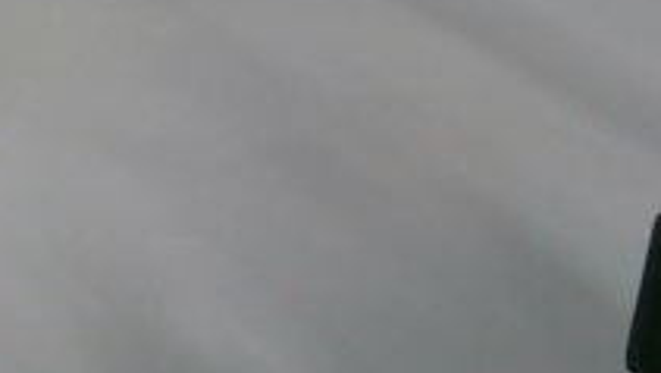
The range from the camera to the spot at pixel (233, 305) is 0.149 m.
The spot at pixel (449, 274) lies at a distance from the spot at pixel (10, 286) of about 0.099 m.
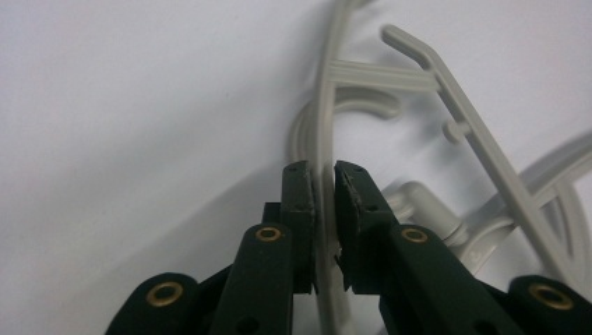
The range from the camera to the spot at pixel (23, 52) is 0.142 m.
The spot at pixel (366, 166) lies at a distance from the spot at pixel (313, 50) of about 0.068 m.
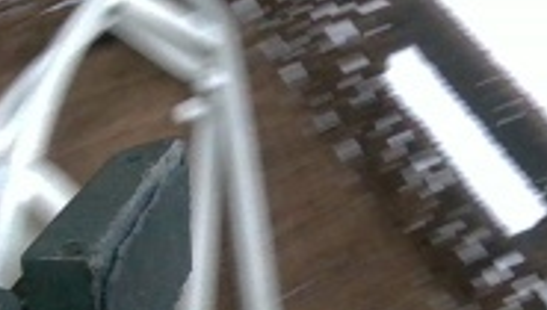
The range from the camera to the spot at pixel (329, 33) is 0.275 m.
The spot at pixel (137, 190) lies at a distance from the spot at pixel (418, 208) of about 0.198 m.
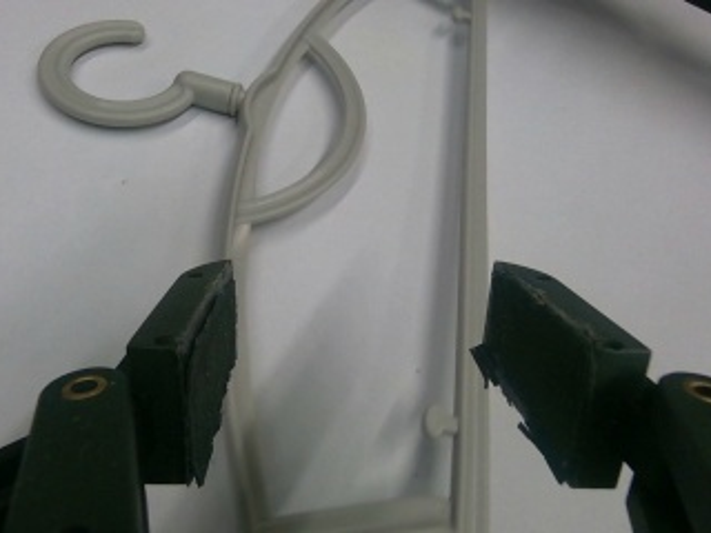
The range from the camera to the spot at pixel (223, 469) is 0.136 m.
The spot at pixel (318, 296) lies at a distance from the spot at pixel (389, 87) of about 0.129 m.
